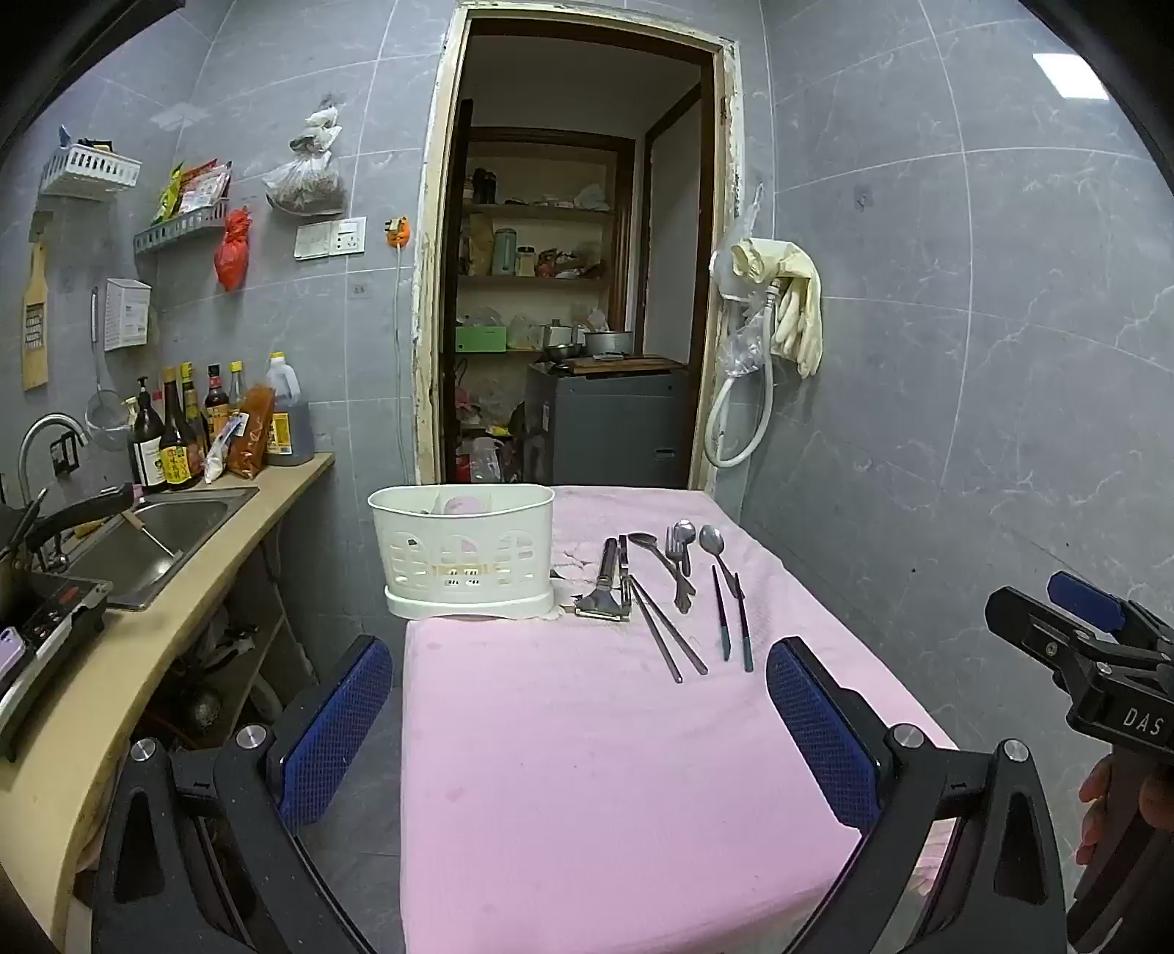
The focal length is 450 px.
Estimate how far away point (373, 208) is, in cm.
74.2
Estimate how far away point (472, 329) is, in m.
1.930
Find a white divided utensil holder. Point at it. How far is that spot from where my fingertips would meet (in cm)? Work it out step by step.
Where the fingertips would meet: at (580, 629), depth ≈ 13.1 cm
White divided utensil holder: at (458, 548), depth ≈ 41.6 cm
Ahead = object depth - fingertip depth = 41.6 - 13.1 = 28.5 cm
Right of the fingertips ≈ -11.5 cm
Down from the fingertips ≈ 0.0 cm
Straight-line distance = √(ahead² + right² + down²) = √(28.5² + (-11.5)² + 0.0²) = 30.7 cm
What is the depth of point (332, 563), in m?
1.037
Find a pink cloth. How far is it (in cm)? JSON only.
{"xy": [588, 803], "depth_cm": 26.7}
